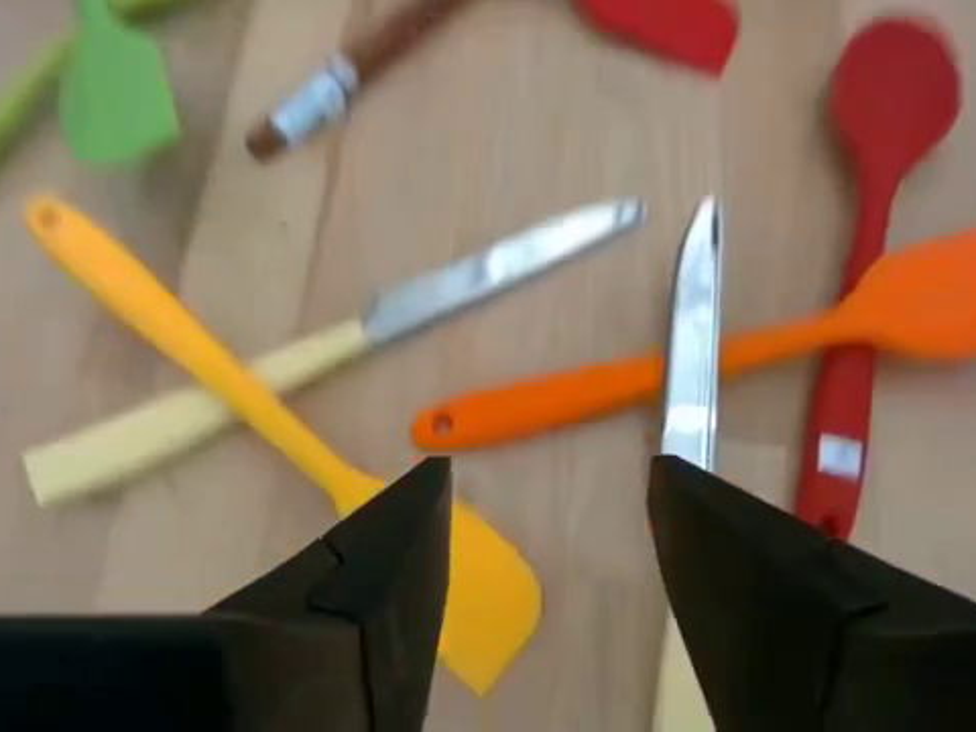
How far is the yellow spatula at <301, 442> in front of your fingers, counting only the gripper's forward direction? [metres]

0.087 metres

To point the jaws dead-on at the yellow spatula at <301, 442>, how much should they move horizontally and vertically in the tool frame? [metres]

0.068 metres left; 0.037 metres down

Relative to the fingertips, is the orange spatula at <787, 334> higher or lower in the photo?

higher

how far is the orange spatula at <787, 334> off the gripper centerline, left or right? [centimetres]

8.4 centimetres right

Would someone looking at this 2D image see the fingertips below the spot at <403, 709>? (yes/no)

no

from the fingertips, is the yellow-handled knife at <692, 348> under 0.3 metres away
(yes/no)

yes

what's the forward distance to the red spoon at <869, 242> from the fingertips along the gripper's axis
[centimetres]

12.5 centimetres

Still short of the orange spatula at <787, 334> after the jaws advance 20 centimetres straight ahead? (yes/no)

no

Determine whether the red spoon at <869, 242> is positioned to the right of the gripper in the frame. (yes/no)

yes

